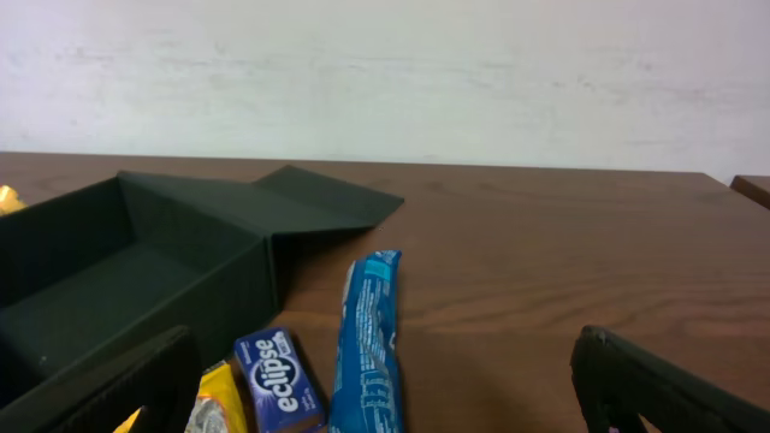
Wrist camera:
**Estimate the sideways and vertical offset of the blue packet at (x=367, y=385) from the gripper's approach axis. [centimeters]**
left by 1, down by 12

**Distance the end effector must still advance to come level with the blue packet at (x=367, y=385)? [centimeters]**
10

